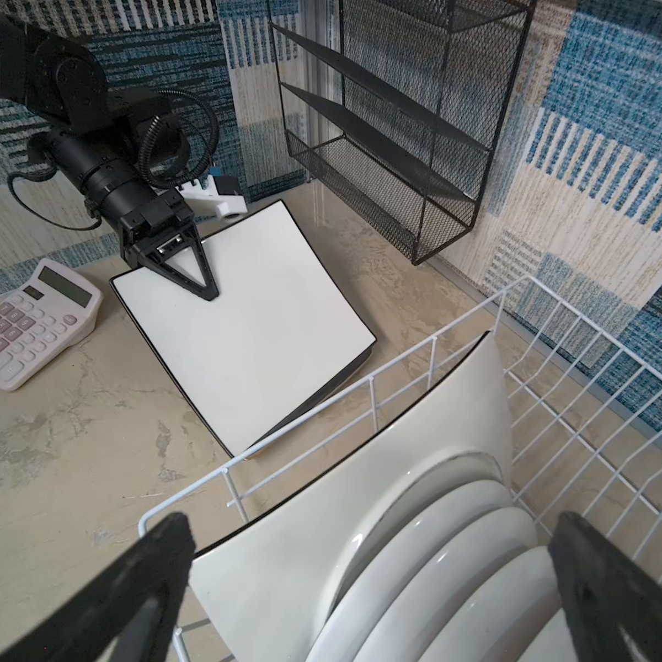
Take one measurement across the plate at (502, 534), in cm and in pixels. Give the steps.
True size: about 2.7 cm
Opposite edges: (422, 567), (460, 606)
Apparent size = sqrt((460 - 422)^2 + (606 - 567)^2) = 54 px
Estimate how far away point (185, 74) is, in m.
0.568
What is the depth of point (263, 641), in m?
0.180
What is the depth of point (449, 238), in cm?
54.8
